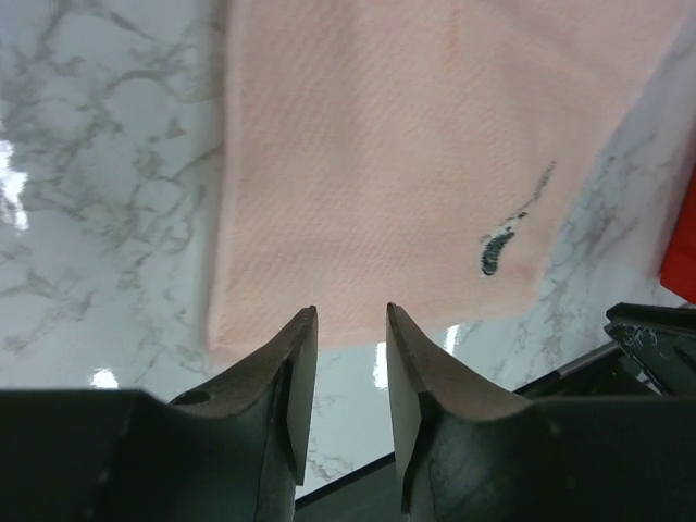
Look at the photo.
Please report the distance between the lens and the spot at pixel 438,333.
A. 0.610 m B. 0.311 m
B

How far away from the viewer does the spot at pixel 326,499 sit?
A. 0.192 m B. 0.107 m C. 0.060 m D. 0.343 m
D

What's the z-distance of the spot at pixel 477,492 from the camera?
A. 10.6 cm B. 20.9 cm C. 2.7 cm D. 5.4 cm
D

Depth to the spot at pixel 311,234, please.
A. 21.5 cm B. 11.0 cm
A

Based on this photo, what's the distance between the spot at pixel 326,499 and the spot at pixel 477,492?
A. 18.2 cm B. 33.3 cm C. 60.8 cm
B

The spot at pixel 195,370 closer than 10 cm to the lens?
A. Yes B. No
B

